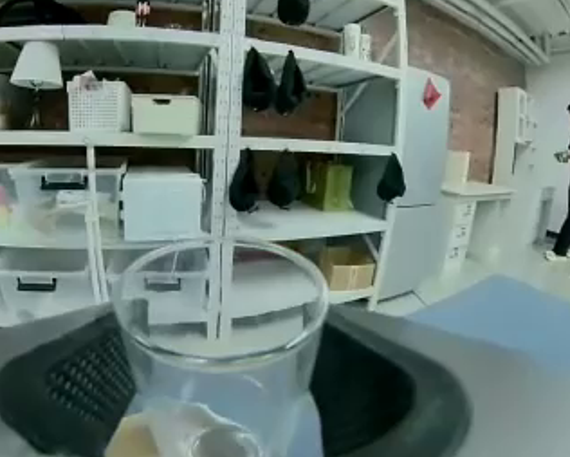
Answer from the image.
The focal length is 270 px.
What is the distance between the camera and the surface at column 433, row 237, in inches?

75.3 inches

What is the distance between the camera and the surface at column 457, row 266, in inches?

89.8 inches

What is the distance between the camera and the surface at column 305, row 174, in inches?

69.5 inches

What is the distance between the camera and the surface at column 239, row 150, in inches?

41.9 inches

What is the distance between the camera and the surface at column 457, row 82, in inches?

93.7 inches

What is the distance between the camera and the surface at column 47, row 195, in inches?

28.3 inches

